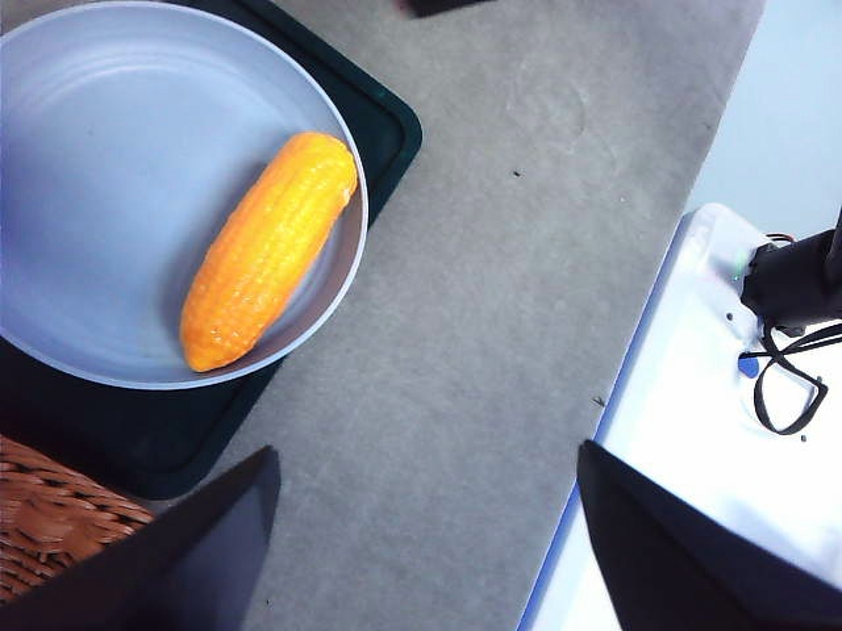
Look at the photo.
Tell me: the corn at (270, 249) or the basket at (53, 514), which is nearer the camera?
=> The basket
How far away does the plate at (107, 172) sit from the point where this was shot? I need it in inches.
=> 12.4 in
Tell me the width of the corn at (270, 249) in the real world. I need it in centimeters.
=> 4.6 cm
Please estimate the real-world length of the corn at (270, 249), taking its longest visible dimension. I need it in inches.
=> 5.5 in
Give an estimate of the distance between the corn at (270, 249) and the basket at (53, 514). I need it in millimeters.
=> 144 mm
